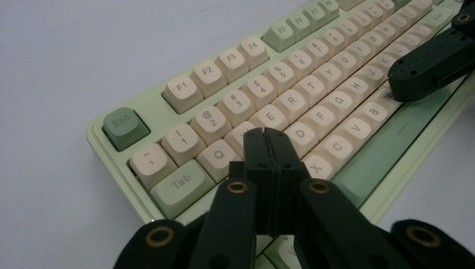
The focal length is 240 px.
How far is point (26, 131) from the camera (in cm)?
16.5
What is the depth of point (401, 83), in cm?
13.8
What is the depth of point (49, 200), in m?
0.140
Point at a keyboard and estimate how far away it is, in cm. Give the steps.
Location: (294, 81)
Opposite edges: (104, 112), (459, 110)
Apparent span = sqrt((459 - 104)**2 + (112 - 110)**2) = 355 px
True span ~ 22.6 cm
Distance from the camera = focal length * true span / apparent span = 240 * 22.6 / 355 = 15.3 cm
